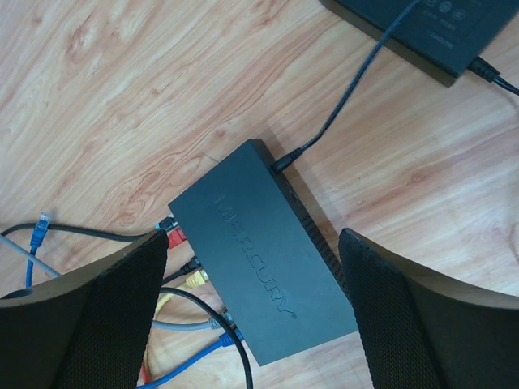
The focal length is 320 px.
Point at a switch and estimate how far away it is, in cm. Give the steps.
Position in the image: (268, 259)
Edges: (215, 167), (317, 345)
Size in pixels = √((317 − 215)² + (345 − 167)²) = 205 px
Real size ≈ 15.7 cm
Distance = focal length × real size ÷ size in pixels = 320 × 15.7 ÷ 205 = 24.5 cm
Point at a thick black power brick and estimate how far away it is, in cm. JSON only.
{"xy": [422, 33], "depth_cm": 17.1}
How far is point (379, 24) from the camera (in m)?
0.179
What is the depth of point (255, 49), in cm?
25.1
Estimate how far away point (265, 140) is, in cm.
25.7
